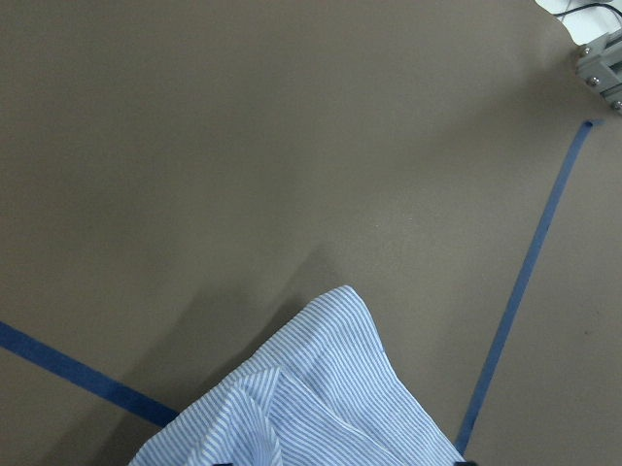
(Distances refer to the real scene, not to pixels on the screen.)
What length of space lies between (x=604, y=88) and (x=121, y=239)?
0.388 metres

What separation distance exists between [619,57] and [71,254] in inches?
15.99

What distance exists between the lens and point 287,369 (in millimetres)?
239

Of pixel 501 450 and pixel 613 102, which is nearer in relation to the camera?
pixel 501 450

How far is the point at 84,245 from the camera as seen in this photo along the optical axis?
0.233m

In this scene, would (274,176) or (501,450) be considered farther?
(501,450)

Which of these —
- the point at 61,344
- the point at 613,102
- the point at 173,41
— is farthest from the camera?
the point at 613,102

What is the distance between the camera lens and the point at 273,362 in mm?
240

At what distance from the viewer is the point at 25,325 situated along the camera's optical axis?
0.718 ft

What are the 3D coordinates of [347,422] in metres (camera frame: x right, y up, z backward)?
(0.020, -0.103, -0.248)

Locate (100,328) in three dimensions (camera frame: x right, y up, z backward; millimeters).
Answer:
(-108, -48, -231)

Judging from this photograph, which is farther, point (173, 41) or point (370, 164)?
point (370, 164)

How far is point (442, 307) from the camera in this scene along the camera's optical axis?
0.302 metres

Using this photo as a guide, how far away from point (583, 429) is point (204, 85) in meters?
0.352

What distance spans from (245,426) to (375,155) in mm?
184

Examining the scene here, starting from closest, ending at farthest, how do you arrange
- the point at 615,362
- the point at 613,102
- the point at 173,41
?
the point at 173,41, the point at 615,362, the point at 613,102

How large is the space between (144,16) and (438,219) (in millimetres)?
224

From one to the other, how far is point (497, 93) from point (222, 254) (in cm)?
24.5

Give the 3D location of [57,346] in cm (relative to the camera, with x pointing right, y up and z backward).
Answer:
(-12.5, -5.5, -22.3)

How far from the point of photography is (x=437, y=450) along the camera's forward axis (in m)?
0.272

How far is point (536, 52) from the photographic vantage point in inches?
14.48

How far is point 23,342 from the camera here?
0.713 feet

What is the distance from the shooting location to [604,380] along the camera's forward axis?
13.35 inches
